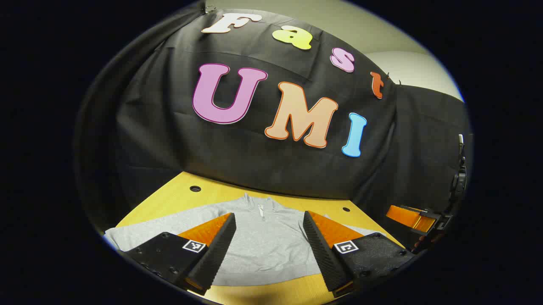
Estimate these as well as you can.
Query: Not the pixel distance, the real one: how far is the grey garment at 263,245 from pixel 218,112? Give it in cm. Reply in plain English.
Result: Straight line: 56.9 cm.
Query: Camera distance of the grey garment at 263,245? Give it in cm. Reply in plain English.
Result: Around 29.5 cm.
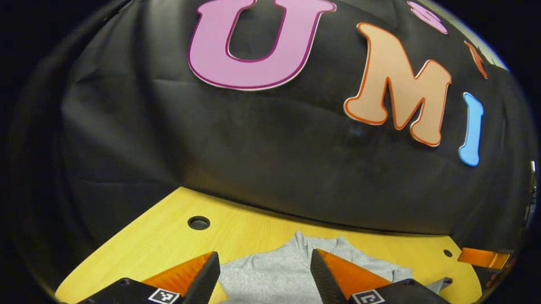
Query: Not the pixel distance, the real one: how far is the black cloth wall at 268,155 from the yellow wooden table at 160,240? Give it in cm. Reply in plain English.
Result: Straight line: 31.0 cm.
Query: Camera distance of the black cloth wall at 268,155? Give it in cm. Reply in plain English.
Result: Around 40.4 cm.
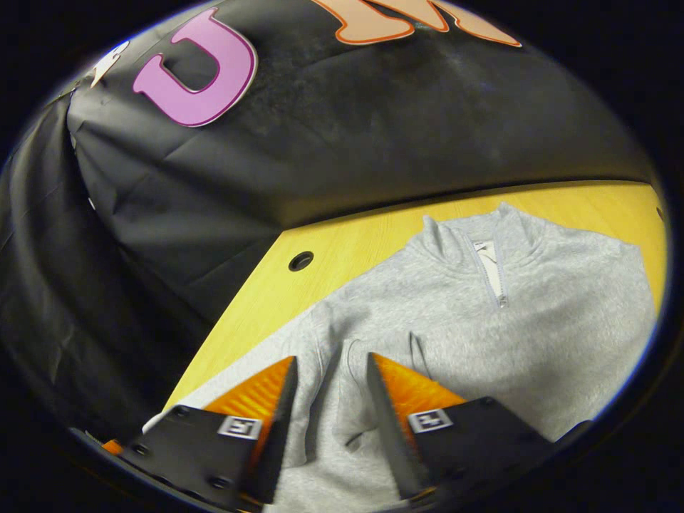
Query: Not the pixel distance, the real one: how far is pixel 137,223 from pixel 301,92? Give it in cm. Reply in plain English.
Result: Straight line: 53.6 cm.
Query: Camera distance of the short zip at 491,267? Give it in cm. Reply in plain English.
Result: Around 22.0 cm.
